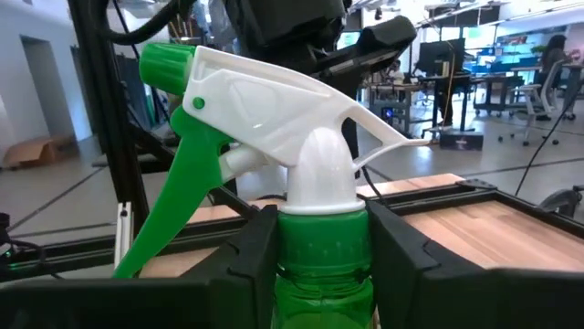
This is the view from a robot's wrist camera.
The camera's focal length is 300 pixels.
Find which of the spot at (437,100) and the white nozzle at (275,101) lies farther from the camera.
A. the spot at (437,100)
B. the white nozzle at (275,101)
A

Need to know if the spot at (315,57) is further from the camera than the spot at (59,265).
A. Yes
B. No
B

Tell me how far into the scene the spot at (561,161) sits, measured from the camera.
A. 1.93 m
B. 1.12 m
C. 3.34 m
C

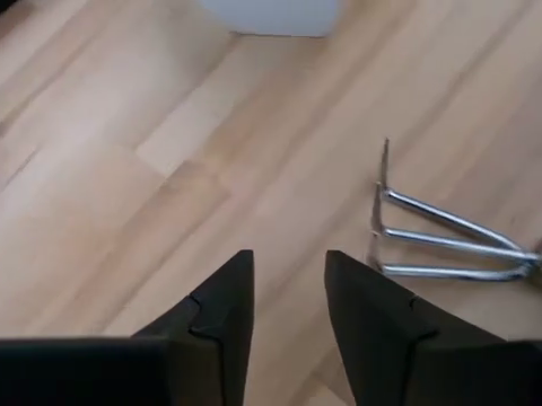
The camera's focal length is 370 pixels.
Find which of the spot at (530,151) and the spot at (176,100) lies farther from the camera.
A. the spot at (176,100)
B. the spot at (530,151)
A

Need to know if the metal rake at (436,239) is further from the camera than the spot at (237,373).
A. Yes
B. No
A

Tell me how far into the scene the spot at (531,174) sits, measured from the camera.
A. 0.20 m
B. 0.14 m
B

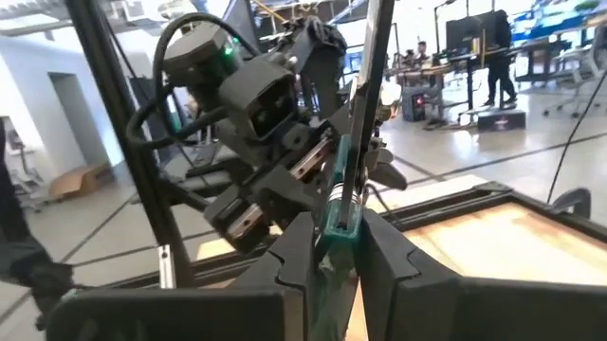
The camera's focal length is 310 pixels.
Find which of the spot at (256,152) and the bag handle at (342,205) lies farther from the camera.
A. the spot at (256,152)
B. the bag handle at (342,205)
A

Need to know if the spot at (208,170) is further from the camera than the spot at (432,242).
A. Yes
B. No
A

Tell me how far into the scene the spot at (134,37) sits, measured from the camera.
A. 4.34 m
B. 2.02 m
A

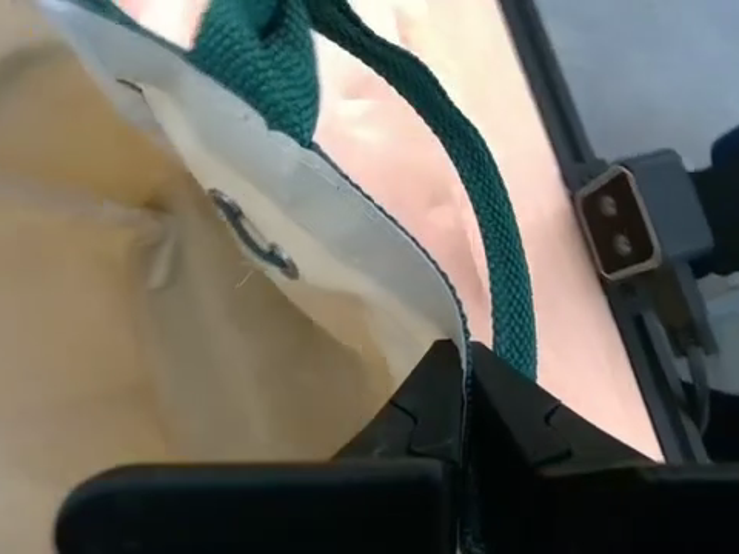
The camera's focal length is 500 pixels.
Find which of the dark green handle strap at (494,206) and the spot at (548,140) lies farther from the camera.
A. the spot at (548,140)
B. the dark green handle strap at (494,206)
A

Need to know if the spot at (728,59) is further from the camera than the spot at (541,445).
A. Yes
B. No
A

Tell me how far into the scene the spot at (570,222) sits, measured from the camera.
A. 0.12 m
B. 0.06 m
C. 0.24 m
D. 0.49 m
C

